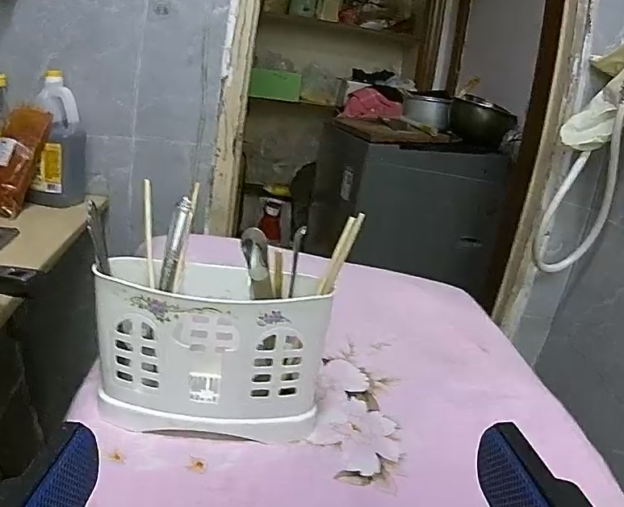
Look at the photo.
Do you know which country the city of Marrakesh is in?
Marrakesh is in Morocco.

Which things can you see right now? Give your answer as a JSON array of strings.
["white utensil holder", "chopsticks", "metal utensils", "pink floral table cover", "plastic jug", "reddish-brown packet", "counter", "doorway", "shelves", "pots", "dark grey cabinet-like unit", "white hose", "tiled wall"]

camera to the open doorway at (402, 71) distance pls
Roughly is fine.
222 cm

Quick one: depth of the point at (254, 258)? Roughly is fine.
41 cm

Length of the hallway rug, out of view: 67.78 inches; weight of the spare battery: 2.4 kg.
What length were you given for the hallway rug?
The hallway rug's length was given as 67.78 inches.

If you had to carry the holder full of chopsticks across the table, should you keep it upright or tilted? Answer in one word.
Upright

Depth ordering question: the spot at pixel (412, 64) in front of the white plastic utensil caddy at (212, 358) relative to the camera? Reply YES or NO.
NO

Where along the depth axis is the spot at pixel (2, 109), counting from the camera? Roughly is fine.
82 cm

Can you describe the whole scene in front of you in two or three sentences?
I'm looking at a table with a pink floral cover, and a white holder with chopsticks and metal utensils stands on it. To the left is a counter with a plastic jug and a reddish-brown packet. Behind the table, a doorway with a worn frame leads to an area with cluttered shelves and a dark grey cabinet-like unit with pots on top.

